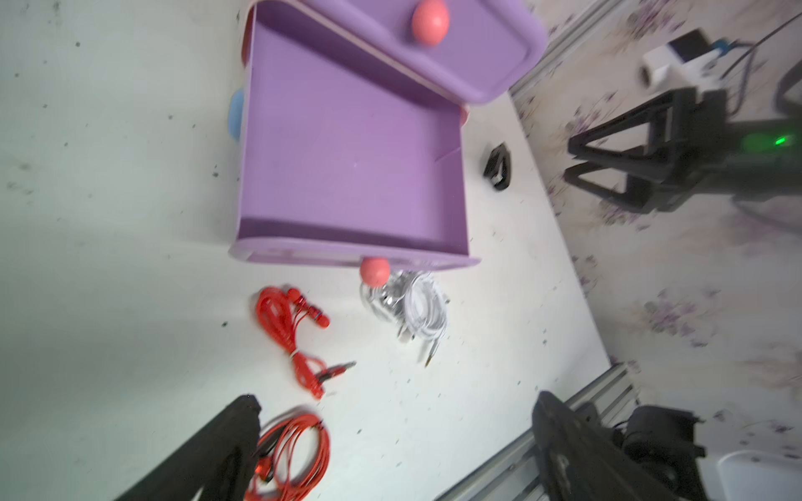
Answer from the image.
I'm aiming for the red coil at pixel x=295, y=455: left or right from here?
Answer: The red coil at pixel x=295, y=455? left.
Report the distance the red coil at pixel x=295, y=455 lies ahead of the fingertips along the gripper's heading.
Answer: 67 millimetres more.
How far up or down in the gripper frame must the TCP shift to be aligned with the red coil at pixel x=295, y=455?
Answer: Just 151 millimetres down.
